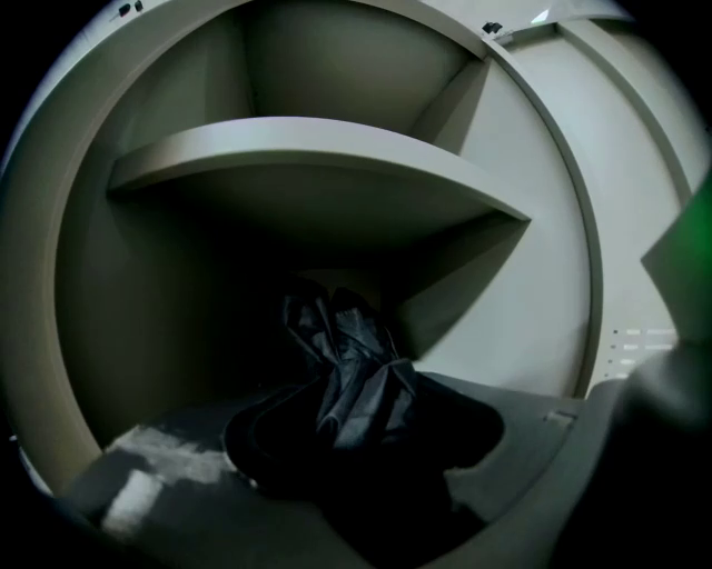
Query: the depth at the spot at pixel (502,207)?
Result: About 10.1 cm from the camera.
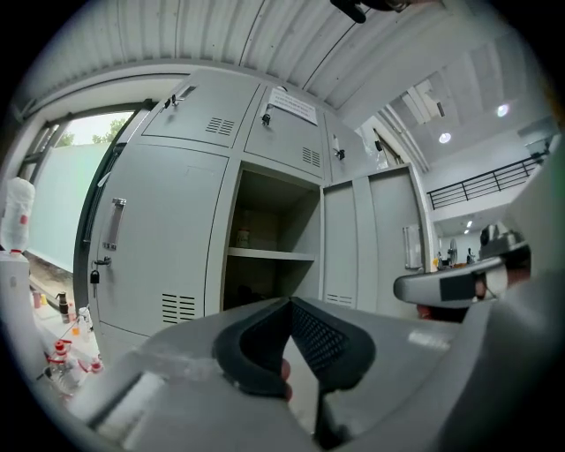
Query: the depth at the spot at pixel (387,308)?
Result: About 21.8 cm from the camera.
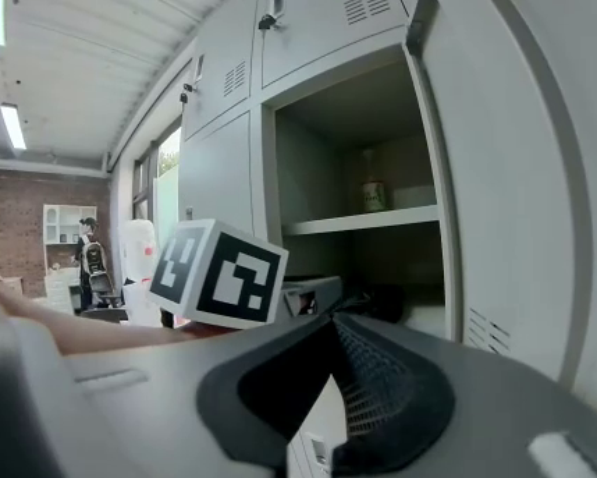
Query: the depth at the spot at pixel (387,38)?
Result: About 17.7 cm from the camera.
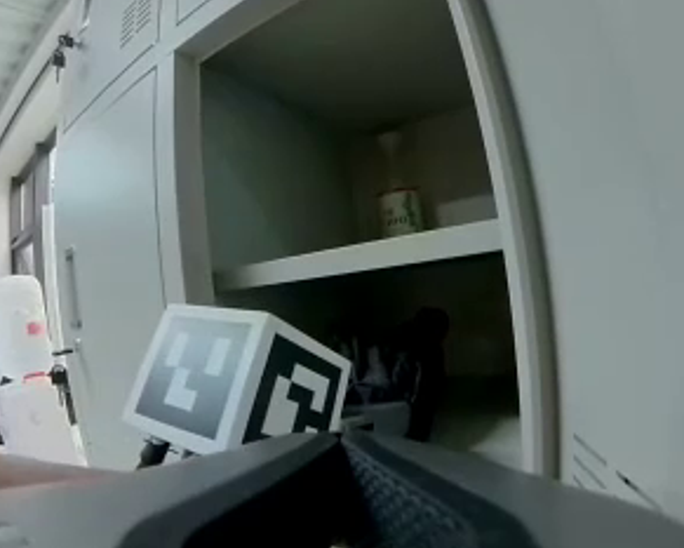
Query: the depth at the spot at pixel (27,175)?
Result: About 279.0 cm from the camera.
